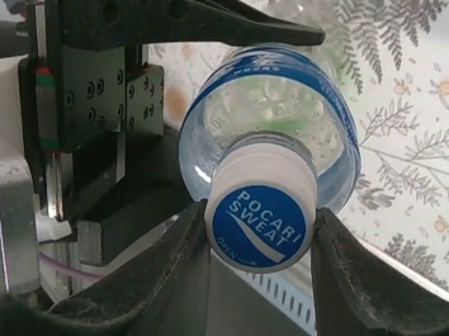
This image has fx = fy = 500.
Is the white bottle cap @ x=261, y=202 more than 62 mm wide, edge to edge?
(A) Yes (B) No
B
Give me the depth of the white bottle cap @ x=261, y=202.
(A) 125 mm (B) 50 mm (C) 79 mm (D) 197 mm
A
